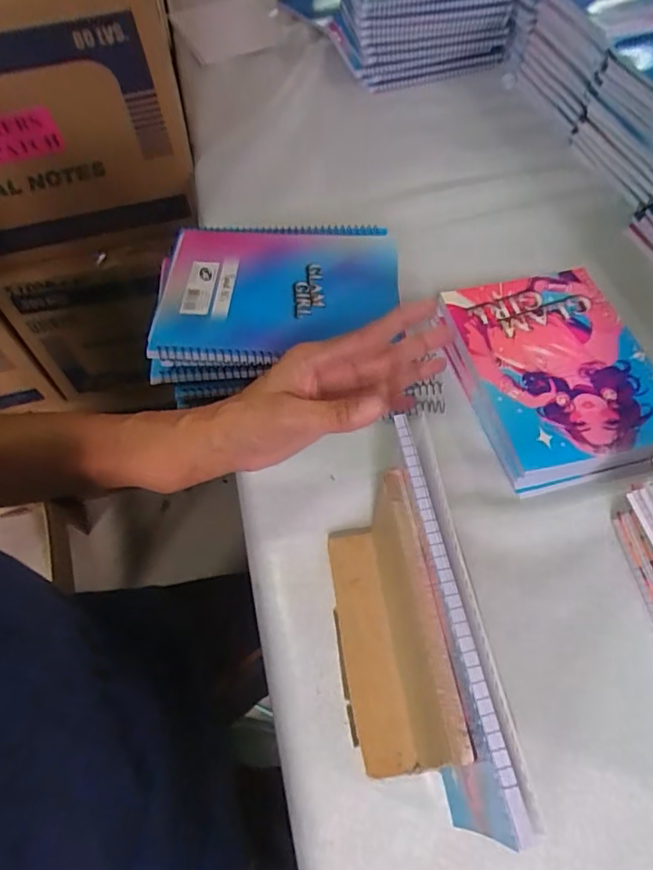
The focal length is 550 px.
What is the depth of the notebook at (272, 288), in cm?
46.9
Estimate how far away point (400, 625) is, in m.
0.32
